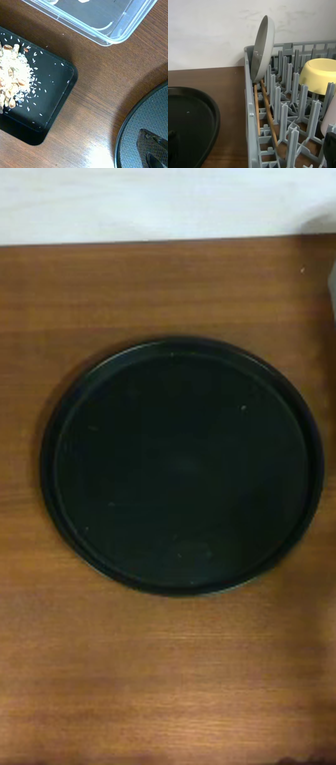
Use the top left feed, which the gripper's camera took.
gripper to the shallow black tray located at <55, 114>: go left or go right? left
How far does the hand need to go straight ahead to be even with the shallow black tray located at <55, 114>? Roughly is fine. 19cm
